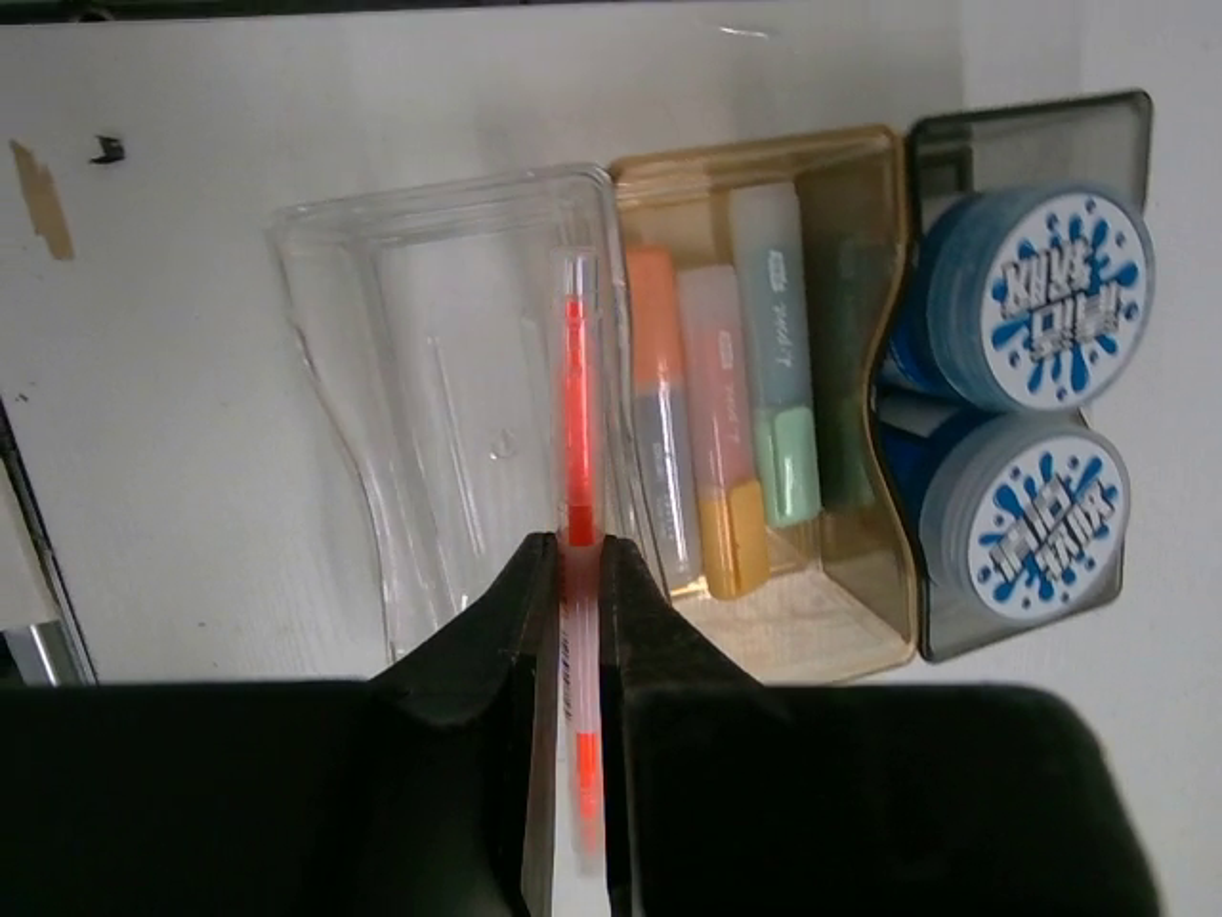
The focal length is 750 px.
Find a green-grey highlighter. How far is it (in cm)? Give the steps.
Location: (766, 218)
Edges: (762, 185), (788, 526)
Size in the image = √((788 − 762)² + (526 − 185)²) = 342 px
Physical size ≈ 11.5 cm
Distance = focal length × physical size / size in the image = 750 × 11.5 / 342 = 25.2 cm
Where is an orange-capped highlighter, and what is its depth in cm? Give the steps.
Location: (711, 314)
Edges: (706, 268), (740, 595)
Size in the image = √((740 − 706)² + (595 − 268)²) = 329 px
Physical size ≈ 11.3 cm
Distance = focal length × physical size / size in the image = 750 × 11.3 / 329 = 25.8 cm
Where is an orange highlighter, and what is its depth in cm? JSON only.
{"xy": [575, 539], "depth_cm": 14.1}
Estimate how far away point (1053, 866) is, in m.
0.029
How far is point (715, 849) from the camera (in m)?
0.029
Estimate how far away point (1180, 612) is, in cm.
35.0
